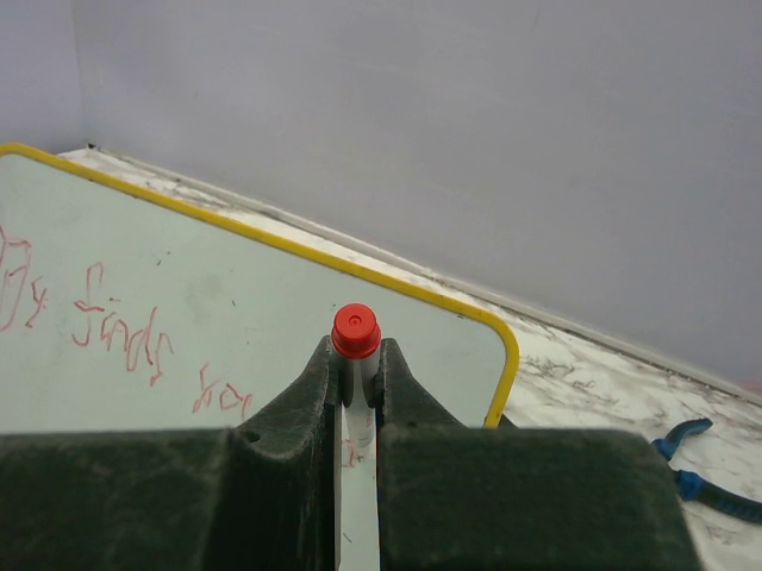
farther from lens, the whiteboard or the red marker cap: whiteboard
true width of the red marker cap (cm): 1.1
